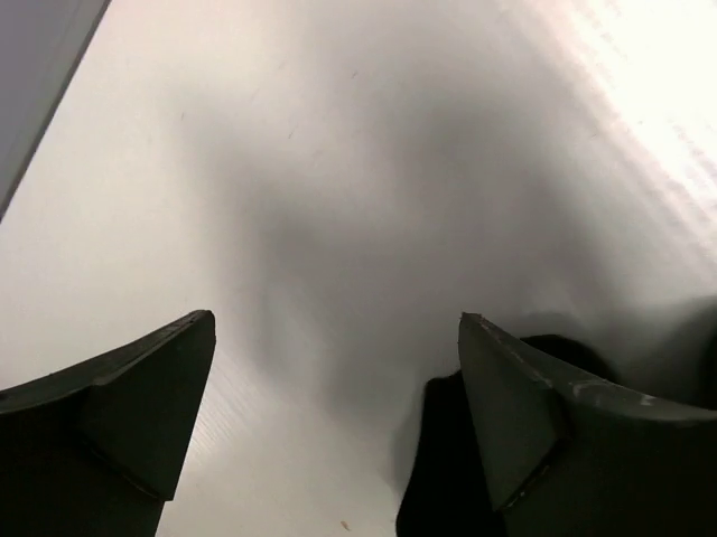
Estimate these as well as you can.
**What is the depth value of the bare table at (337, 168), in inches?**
6.6

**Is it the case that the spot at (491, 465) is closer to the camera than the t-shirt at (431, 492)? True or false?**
True.

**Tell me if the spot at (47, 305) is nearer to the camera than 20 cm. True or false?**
False.

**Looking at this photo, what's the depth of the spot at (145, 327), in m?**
0.241

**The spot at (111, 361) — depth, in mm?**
98

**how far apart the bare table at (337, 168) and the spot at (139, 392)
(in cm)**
10.5

